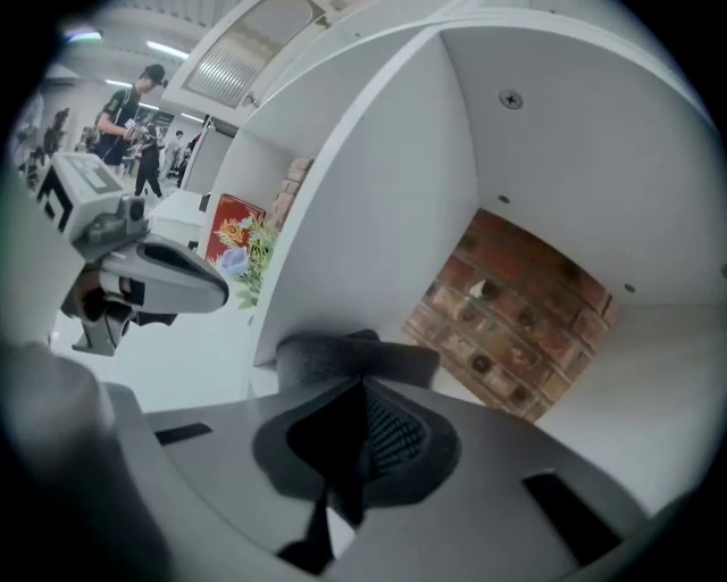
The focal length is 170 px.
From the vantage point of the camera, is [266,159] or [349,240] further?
[266,159]

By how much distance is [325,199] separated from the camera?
0.067 metres

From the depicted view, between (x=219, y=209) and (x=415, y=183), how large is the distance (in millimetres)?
688

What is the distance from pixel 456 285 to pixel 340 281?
27.4 cm

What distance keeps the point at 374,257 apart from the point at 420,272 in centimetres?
9.4

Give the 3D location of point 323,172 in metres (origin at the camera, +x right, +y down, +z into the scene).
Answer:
(-0.017, -0.048, 0.060)

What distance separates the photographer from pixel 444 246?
0.197 meters

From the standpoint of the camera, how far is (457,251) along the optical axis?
0.304 metres

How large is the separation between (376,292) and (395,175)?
0.090 meters

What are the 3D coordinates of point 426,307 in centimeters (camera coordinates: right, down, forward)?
(12.4, 3.4, 33.4)

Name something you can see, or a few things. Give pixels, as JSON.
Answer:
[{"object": "cloth", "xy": [340, 354]}]

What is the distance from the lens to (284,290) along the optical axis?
0.080 m

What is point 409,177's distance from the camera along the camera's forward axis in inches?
3.54

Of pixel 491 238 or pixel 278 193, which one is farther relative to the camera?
pixel 278 193

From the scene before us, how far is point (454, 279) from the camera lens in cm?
30.5

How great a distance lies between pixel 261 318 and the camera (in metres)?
0.083

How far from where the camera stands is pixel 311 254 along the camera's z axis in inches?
3.12

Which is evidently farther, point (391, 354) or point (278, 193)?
point (278, 193)
